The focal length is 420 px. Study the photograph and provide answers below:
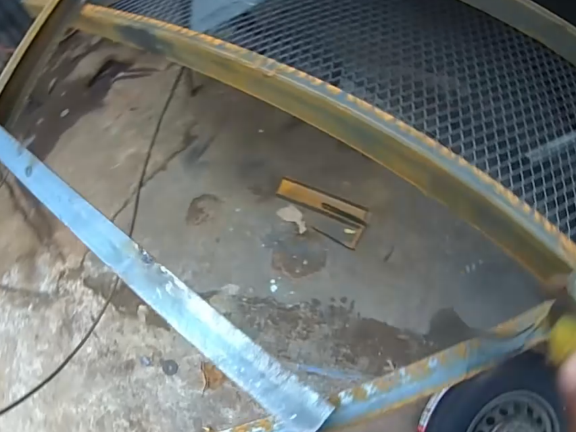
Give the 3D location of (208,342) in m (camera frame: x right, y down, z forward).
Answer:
(-0.065, 0.104, 0.328)

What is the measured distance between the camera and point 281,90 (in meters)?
0.68

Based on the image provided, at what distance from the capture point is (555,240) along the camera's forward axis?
1.633 feet

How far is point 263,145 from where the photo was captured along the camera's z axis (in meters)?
1.60

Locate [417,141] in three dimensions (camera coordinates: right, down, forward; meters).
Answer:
(0.191, -0.114, 0.588)

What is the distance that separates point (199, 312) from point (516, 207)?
453 millimetres

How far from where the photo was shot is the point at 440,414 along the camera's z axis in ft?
3.45

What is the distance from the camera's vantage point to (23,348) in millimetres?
1377

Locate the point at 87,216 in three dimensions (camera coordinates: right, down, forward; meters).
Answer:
(-0.205, -0.005, 0.396)

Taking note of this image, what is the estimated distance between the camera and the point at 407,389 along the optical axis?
367mm

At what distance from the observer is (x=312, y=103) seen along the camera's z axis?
0.66 meters

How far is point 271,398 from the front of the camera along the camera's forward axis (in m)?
0.31

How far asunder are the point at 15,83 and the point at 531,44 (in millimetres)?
1130

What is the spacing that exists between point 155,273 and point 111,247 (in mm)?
57

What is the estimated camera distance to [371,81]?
0.75 m
